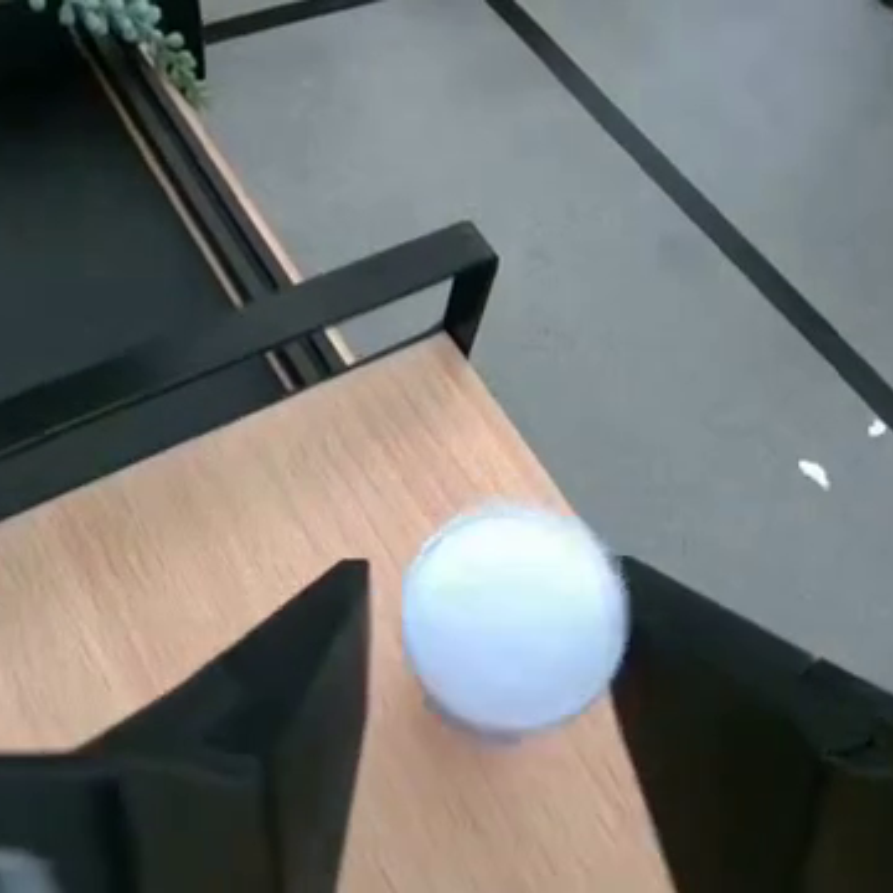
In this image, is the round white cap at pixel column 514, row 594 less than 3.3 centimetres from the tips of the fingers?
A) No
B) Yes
B
